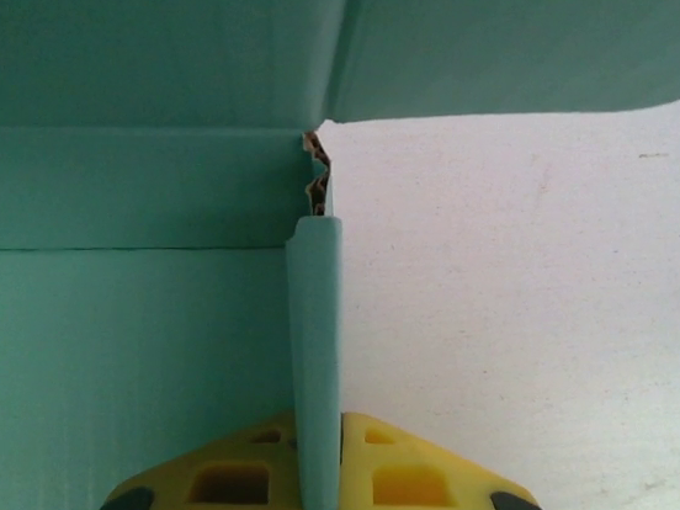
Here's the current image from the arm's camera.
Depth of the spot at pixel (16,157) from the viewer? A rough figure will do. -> 3 inches
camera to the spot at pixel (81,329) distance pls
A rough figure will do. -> 4 inches
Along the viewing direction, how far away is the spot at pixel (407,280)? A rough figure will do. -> 4 inches
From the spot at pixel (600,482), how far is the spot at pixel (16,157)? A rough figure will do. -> 5 inches
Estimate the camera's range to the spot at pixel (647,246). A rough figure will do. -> 5 inches
